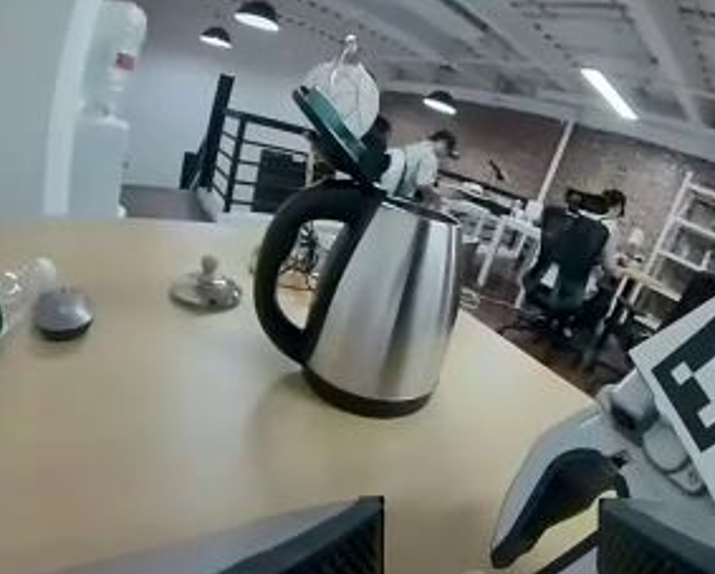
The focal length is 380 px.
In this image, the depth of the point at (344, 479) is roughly 0.299 metres.
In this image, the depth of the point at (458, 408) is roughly 0.422 metres.
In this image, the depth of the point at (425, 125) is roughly 6.158 metres.
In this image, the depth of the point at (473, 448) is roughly 0.357 metres.
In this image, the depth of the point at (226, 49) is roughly 5.445 metres.
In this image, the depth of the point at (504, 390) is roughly 0.480 metres.
